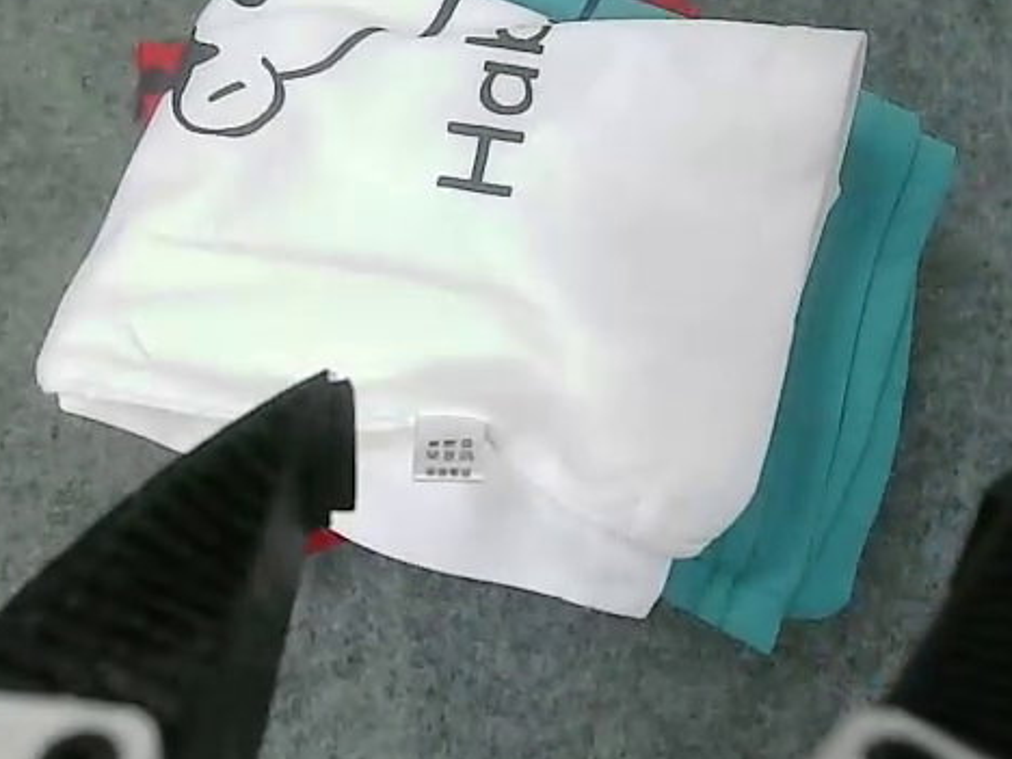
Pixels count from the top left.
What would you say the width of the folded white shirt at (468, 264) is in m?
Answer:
0.157 m
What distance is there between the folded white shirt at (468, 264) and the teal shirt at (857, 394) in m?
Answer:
0.100 m
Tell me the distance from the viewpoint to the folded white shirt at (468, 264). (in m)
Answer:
0.215 m
